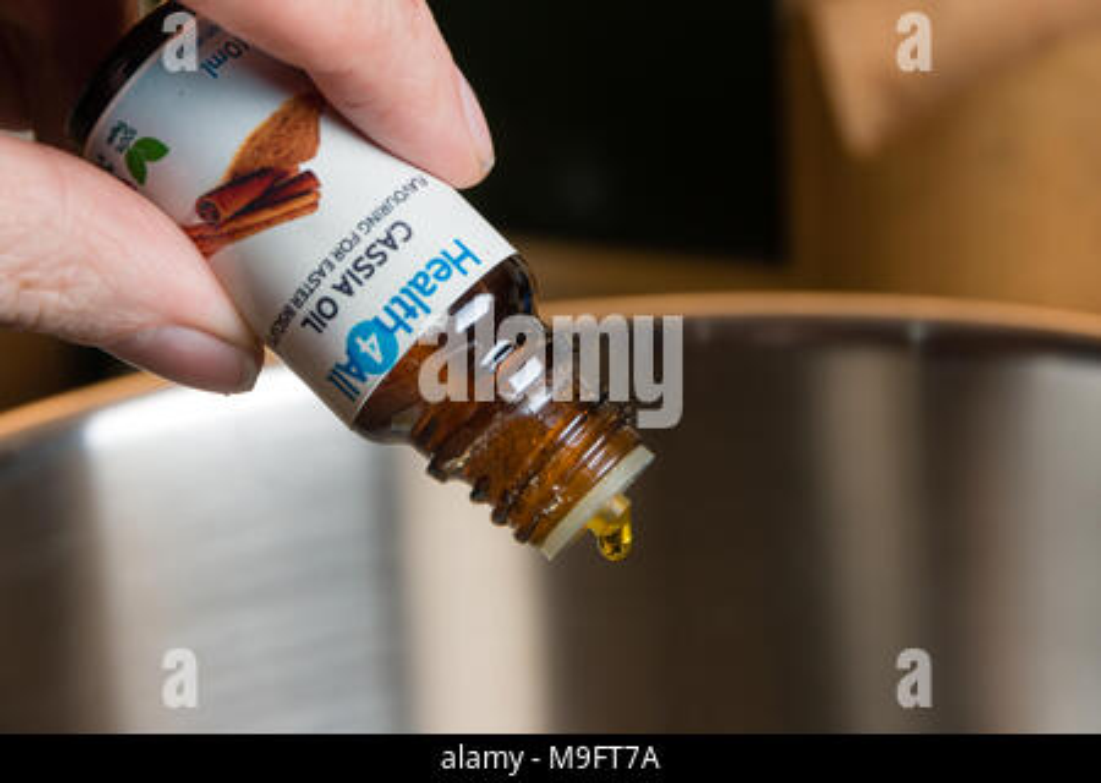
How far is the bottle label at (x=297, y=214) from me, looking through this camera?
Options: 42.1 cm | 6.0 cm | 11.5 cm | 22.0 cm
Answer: 22.0 cm
